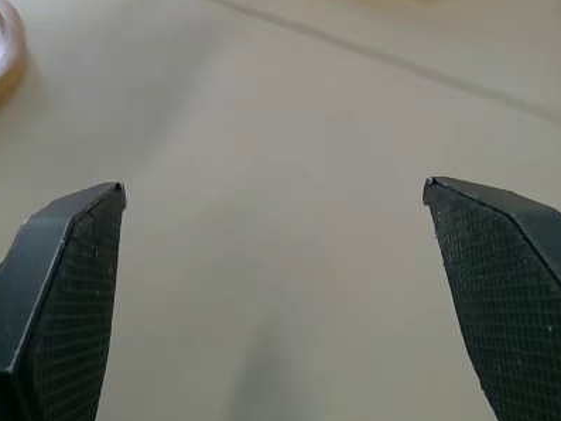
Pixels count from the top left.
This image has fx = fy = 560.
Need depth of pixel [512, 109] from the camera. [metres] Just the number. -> 0.26
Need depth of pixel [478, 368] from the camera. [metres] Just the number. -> 0.09
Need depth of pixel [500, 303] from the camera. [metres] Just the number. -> 0.08
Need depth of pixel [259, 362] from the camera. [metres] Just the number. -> 0.15
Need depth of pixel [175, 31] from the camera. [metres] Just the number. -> 0.27
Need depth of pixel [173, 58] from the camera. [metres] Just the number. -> 0.25
